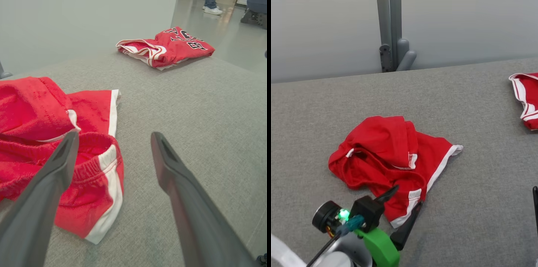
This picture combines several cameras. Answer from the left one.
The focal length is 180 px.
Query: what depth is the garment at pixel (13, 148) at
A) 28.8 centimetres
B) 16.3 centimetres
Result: B)
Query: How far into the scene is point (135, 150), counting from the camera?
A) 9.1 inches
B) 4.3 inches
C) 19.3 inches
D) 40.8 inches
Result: A)
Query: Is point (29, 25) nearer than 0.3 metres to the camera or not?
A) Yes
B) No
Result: B)
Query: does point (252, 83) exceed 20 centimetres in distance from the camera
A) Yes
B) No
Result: A)
